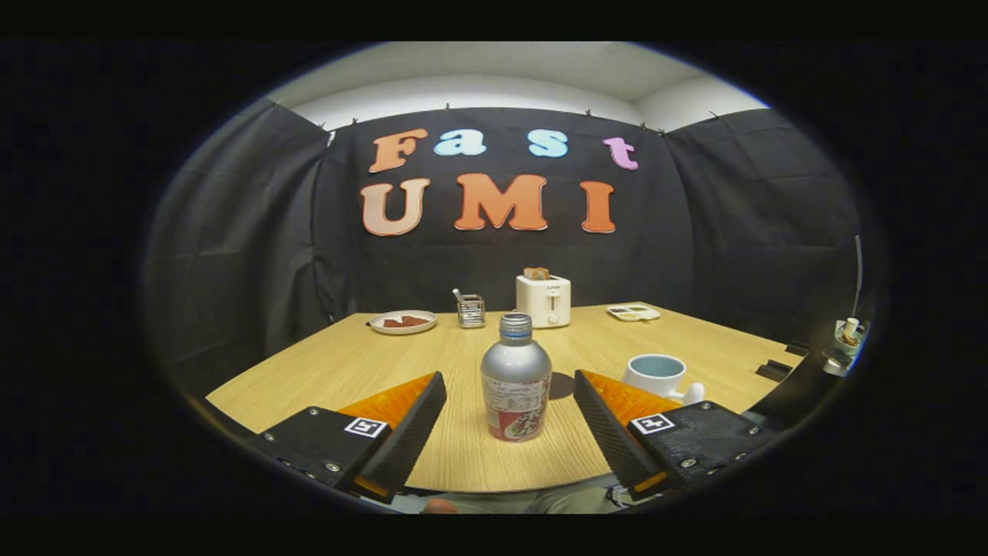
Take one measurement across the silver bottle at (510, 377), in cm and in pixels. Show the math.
Real size ≈ 6.2 cm
Edges: (482, 380), (552, 374)
Size in pixels = √((552 - 482)² + (380 - 374)²) = 70 px
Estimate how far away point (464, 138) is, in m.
0.813
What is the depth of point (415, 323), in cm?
72.2
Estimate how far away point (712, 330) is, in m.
0.500
